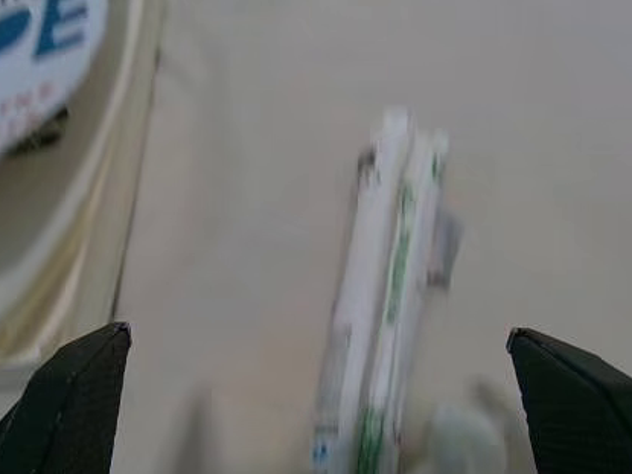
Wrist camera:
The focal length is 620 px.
**how far between pixel [544, 369] and the wrapper at pixel [375, 368]
Tell me briefly.**
About 0.06 m apart.

**How far from pixel [363, 415] is pixel [299, 418]? Tell me briefly.**
0.02 m

**Of the two, the wrapper at pixel [375, 368] and pixel [544, 369], which is closest to the camera? Tell me briefly.**
Going with pixel [544, 369].

**Relative to the camera, is pixel [363, 415] farther off than pixel [172, 44]? Yes or no?**
no

**Using depth, how far is pixel [335, 174] from pixel [172, 44]? Tell me briefly.**
Just about 0.11 m.

**Find the distance between pixel [384, 407] and the camera. Tell me briefly.**
Roughly 0.15 m.

